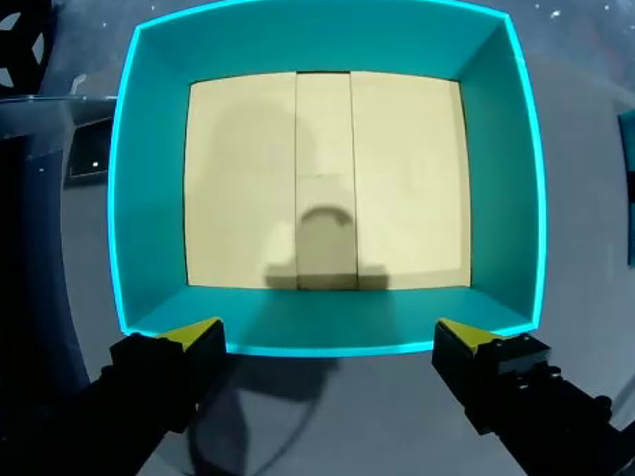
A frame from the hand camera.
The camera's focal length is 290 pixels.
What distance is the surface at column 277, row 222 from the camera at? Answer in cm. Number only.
33.4

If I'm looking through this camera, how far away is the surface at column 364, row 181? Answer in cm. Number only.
32.5

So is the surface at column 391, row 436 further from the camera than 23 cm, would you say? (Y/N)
Y

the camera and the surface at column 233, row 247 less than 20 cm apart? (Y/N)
N

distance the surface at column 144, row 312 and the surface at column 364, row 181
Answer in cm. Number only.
27.6

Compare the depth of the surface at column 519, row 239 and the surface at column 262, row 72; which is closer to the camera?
surface at column 519, row 239

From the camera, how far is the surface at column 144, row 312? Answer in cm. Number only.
24.5

